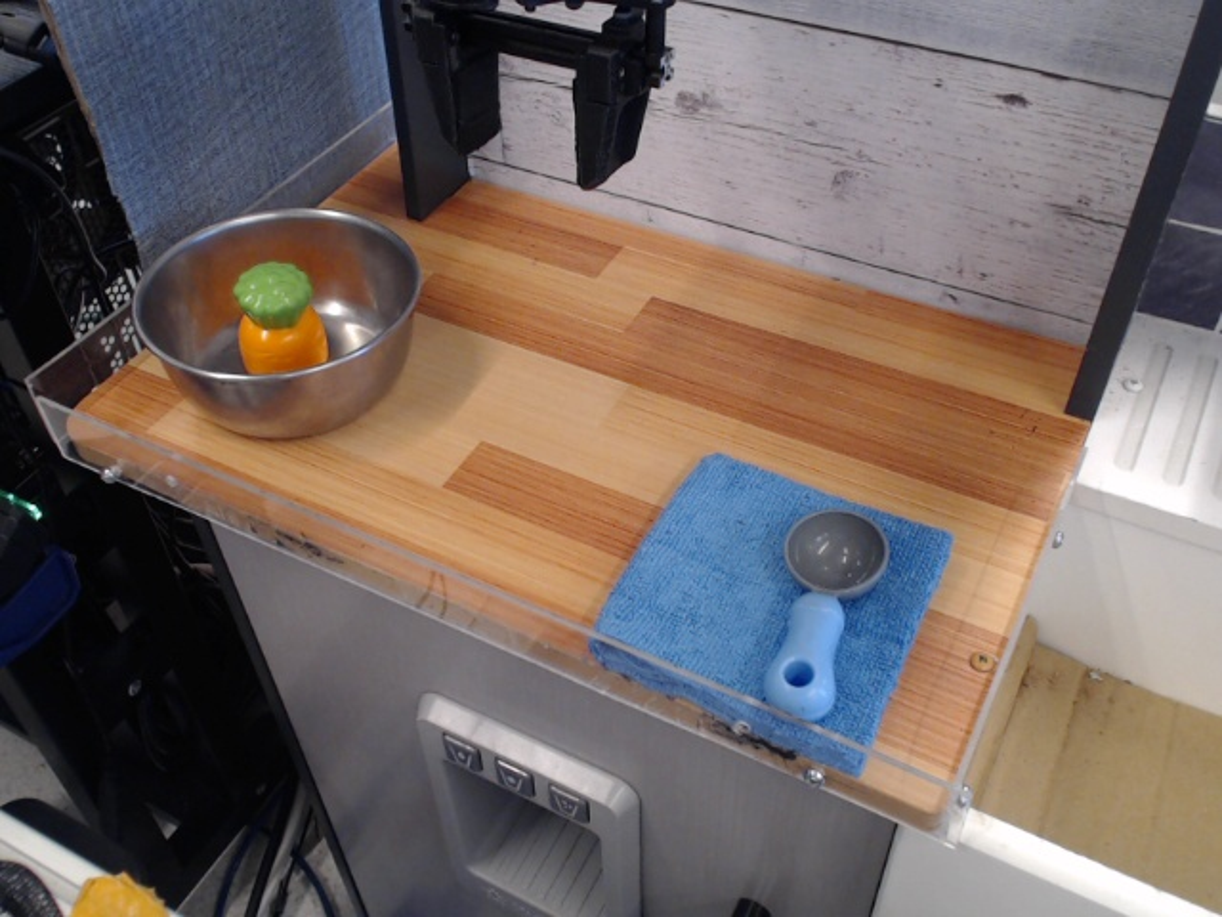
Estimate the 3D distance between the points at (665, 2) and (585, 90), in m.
0.038
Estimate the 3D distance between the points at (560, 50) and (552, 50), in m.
0.003
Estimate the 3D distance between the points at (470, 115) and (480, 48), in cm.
2.7
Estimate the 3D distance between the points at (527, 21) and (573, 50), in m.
0.024
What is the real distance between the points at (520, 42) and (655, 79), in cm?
5.1
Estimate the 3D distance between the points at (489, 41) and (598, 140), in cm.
5.3
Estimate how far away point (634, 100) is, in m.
0.395
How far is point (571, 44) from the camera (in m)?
0.378
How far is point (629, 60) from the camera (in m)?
0.370
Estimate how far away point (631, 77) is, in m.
0.374
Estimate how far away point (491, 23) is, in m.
0.389
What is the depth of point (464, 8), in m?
0.400
